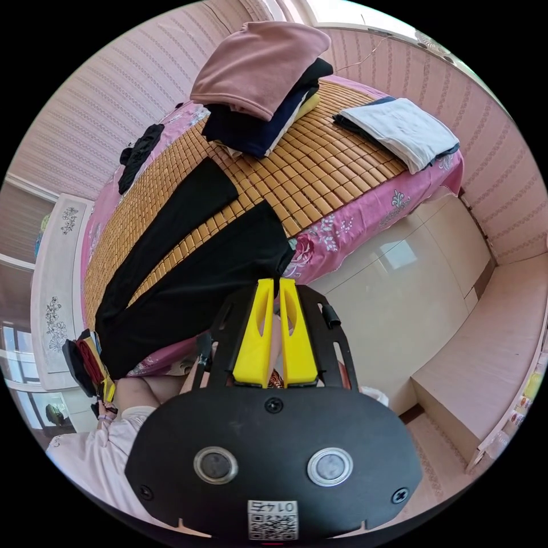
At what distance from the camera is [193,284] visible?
33.3cm

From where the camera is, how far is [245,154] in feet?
1.158

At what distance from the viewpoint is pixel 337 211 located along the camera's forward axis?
0.274m

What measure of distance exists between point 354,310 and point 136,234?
3.323 feet

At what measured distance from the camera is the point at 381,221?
1.000 feet

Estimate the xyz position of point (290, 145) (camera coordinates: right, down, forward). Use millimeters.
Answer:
(40, -339, 322)

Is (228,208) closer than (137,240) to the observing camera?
Yes

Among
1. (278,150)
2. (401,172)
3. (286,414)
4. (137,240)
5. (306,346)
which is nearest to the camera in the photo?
(286,414)

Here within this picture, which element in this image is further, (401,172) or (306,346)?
(401,172)

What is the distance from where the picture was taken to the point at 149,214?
0.461 meters

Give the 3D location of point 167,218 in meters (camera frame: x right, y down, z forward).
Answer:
(-0.327, -0.184, 0.403)

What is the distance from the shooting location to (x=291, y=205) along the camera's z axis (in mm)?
298

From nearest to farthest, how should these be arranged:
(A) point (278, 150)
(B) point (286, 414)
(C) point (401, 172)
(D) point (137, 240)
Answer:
(B) point (286, 414) < (C) point (401, 172) < (A) point (278, 150) < (D) point (137, 240)

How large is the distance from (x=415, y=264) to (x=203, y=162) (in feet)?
3.416

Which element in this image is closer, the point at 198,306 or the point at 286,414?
the point at 286,414

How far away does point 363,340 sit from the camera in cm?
68.3

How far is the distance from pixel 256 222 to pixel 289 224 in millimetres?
66

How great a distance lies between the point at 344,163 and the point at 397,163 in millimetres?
131

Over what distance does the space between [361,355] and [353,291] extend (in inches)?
12.92

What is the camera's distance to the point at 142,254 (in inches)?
16.43

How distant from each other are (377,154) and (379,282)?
0.605m

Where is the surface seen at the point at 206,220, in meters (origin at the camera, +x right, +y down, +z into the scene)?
(-0.168, -0.144, 0.355)

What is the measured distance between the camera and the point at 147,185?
0.509m
